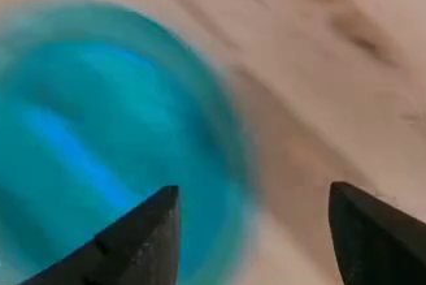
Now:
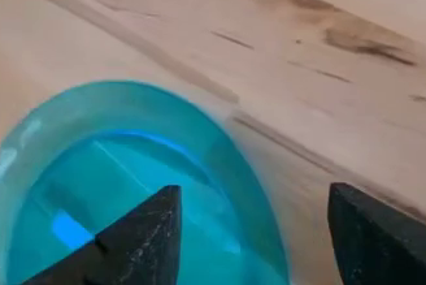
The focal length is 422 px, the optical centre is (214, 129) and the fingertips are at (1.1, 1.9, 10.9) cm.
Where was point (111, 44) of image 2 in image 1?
out of view
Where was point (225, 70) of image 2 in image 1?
[235, 21]
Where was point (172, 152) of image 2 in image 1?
[169, 84]
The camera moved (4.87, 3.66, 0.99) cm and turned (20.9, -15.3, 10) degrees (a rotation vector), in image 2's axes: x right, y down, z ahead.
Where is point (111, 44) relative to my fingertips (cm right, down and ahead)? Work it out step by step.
Match in image 1: out of view, so can't triangulate
Depth by eye ≈ 18.9 cm
Right of the camera = (x - centre x) · depth / focal length = (111 - 214) · 18.9 / 422 = -4.6 cm
Down from the camera = (y - centre y) · depth / focal length = (44 - 129) · 18.9 / 422 = -3.8 cm
Offset = (right, down, depth) - fingertips = (-4.6, -3.8, 18.9) - (1.1, 1.9, 10.9) = (-5.7, -5.7, 8.0) cm
If I closed now, would that point be between the fingertips? no
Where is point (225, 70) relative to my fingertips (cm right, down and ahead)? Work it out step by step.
Match in image 1: (235, 21)
Lens distortion: small
With the camera's turn undone = (235, 21) rotated by (-20.9, 15.3, -10) degrees = (345, 164)
Disparity in x = 345 - 225 = 120 px
Pixels from centre = 345 - 214 = 131 px
Depth = (focal length · move right - pixels from centre · move ahead) / disparity = (422 · 4.87 - 131 · 0.99) / 120 = (2055.14 - 129.69) / 120 = 1925.45 / 120 = 16.0 cm
Right of the camera = (x - centre x) · depth / focal length = (225 - 214) · 16.0 / 422 = 0.4 cm
Down from the camera = (y - centre y) · depth / focal length = (70 - 129) · 16.0 / 422 = -2.2 cm
Offset = (right, down, depth) - fingertips = (0.4, -2.2, 16.0) - (1.1, 1.9, 10.9) = (-0.7, -4.1, 5.1) cm
If I closed now, would that point be between the fingertips? no
